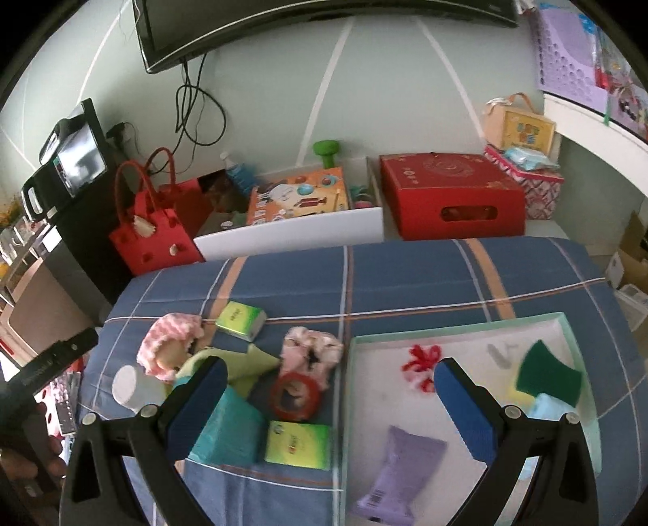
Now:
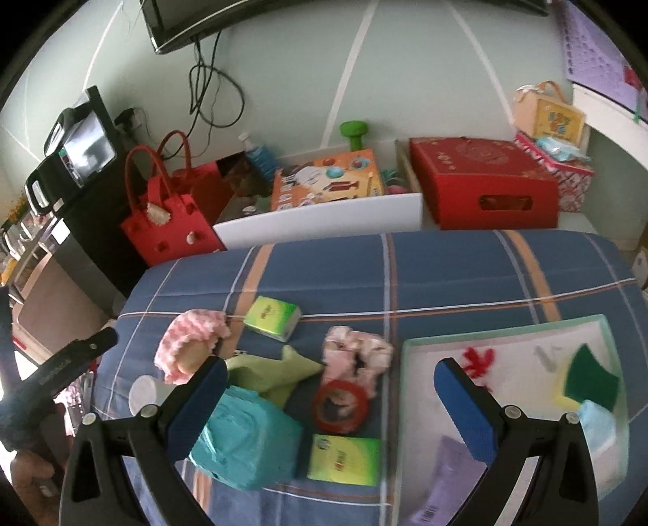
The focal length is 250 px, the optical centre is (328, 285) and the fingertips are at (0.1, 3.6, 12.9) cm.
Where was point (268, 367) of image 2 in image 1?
[232, 361]
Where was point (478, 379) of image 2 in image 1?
[422, 373]
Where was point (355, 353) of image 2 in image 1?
[309, 349]
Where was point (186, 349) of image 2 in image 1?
[164, 346]
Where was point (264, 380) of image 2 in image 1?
[229, 372]
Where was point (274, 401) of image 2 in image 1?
[238, 392]
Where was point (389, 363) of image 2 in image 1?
[339, 359]
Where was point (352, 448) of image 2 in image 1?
[304, 433]
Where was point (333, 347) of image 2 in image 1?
[290, 344]
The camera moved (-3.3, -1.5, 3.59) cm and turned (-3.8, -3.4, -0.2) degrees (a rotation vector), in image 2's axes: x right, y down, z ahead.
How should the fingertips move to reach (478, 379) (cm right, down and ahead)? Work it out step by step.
Same point in image 1: (422, 373)
Lens distortion: too large to triangulate
Depth by eye ≈ 19.5 cm
Right of the camera ≈ 14.3 cm
Down from the camera ≈ 9.0 cm
Offset = (right, down, depth) − fingertips = (14.3, 9.0, 19.5) − (0.1, 3.6, 12.9) = (14.2, 5.4, 6.6) cm
If I closed now, would that point be between the fingertips? no
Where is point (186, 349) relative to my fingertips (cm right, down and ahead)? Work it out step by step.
Same point in image 1: (164, 346)
Lens distortion: too large to triangulate
Depth by eye ≈ 27.6 cm
Right of the camera ≈ -18.2 cm
Down from the camera ≈ 8.2 cm
Offset = (right, down, depth) − fingertips = (-18.2, 8.2, 27.6) − (0.1, 3.6, 12.9) = (-18.3, 4.6, 14.7) cm
If I closed now, would that point be between the fingertips? no
